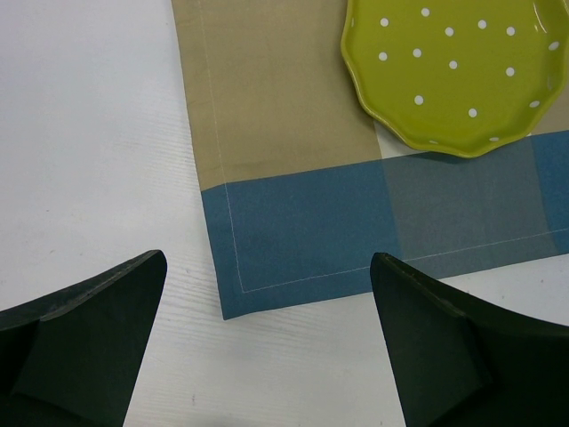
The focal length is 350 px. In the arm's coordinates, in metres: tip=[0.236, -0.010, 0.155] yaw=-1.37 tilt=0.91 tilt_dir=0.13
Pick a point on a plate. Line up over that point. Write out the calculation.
Plate: at (460, 76)
Where the gripper would land: (259, 242)
Error right in the image ≈ 0.170 m
Error up in the image ≈ 0.142 m
Image right, in the arm's axes = (cos(yaw), sin(yaw)) = (cos(-1.37), sin(-1.37)) = (0.199, -0.980)
Image up, in the arm's axes = (-sin(yaw), cos(yaw)) = (0.980, 0.199)
Move = error right · image right + error up · image up = 0.170 · (0.199, -0.980) + 0.142 · (0.980, 0.199) = (0.173, -0.138) m
Goal = tip + move = (0.236, -0.010) + (0.173, -0.138) = (0.409, -0.148) m
Length of the move = √(0.173² + (-0.138)²) = 0.221 m
Lined up already (within 0.02 m)? 0.221 ≥ 0.02, so no
